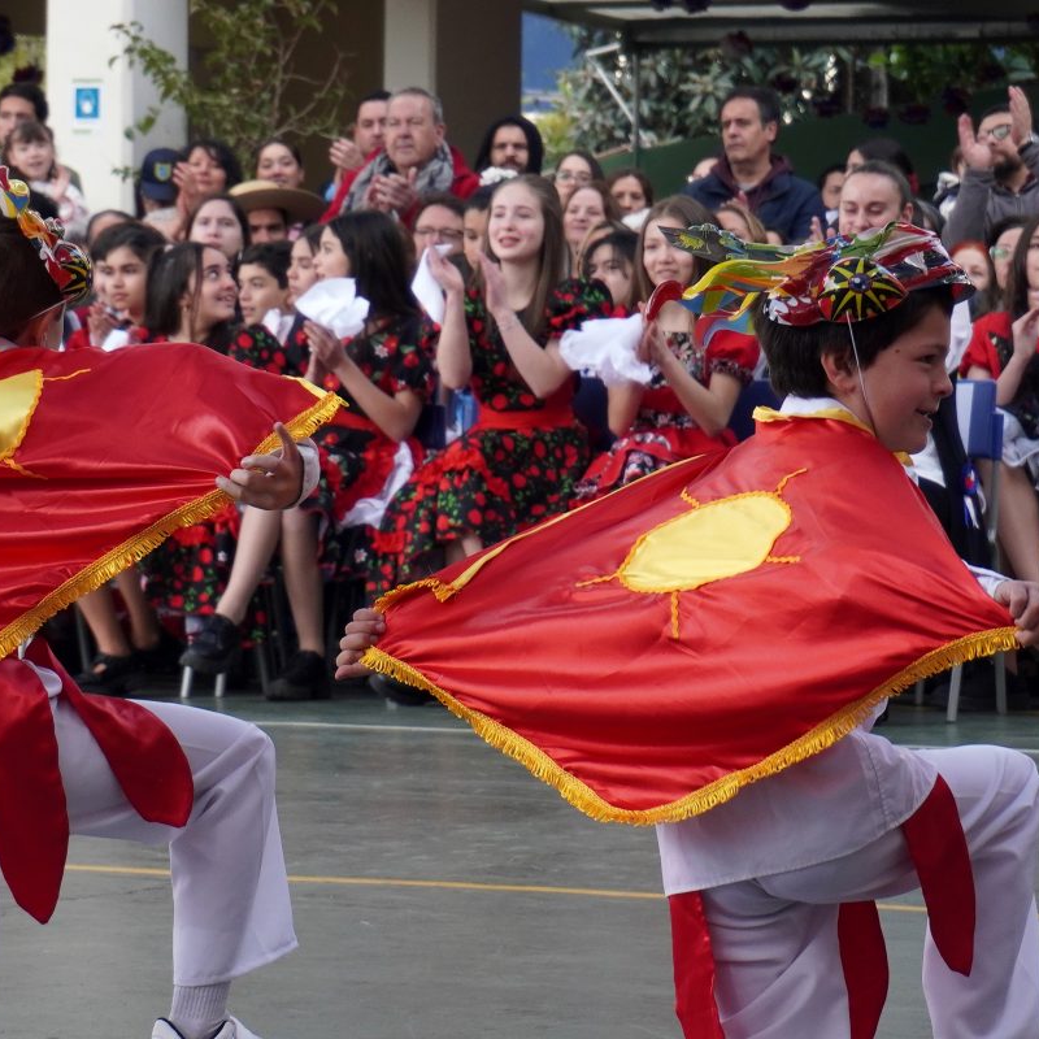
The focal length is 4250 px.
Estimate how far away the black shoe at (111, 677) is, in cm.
1632.8
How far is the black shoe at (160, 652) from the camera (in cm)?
1730.1
